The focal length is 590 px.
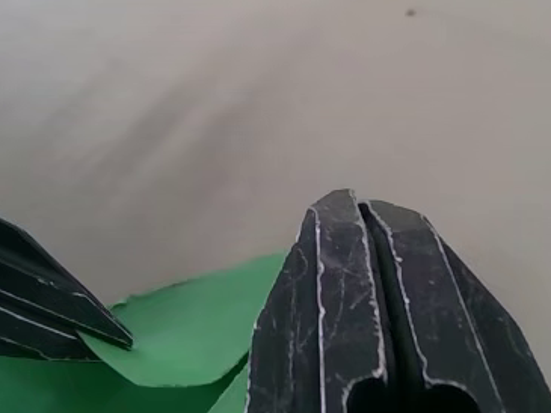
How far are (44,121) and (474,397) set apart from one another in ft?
0.67

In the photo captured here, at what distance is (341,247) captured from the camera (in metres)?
0.07

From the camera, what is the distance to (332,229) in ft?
0.26

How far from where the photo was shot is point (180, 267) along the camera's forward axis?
0.594ft

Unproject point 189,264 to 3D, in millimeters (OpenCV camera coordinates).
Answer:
(-25, 17, 181)

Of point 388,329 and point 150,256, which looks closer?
point 388,329

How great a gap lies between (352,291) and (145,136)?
0.523 ft

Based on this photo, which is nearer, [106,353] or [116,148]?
[106,353]

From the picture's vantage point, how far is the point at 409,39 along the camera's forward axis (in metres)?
0.22

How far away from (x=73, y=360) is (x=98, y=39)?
0.14 m

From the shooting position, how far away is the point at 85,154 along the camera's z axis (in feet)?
0.69

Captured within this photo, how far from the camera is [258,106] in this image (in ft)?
0.70

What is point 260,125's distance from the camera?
208 millimetres

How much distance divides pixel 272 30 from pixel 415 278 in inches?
7.23

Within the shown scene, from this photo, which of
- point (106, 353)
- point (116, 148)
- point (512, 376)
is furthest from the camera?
point (116, 148)

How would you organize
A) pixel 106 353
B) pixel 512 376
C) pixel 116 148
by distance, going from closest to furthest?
pixel 512 376 < pixel 106 353 < pixel 116 148

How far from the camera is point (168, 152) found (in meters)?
0.21

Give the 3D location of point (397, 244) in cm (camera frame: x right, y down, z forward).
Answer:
(1.5, 0.5, 7.3)

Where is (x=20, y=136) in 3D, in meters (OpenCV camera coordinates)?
(-0.093, -0.026, 0.222)

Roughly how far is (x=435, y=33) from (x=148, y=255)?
0.13m

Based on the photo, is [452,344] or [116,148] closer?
[452,344]

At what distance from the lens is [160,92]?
0.22 meters
